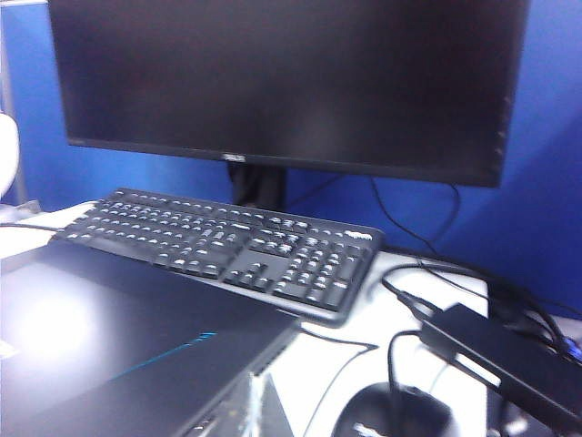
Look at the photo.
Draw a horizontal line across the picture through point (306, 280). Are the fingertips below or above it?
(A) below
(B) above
A
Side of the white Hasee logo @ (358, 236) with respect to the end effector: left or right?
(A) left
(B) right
B
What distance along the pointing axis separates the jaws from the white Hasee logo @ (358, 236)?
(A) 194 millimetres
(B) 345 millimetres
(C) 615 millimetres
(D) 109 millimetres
B
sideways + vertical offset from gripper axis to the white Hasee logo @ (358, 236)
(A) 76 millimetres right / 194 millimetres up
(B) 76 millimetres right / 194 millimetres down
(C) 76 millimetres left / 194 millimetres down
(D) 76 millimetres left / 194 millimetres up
B
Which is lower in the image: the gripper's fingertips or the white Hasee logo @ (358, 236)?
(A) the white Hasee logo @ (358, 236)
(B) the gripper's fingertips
B
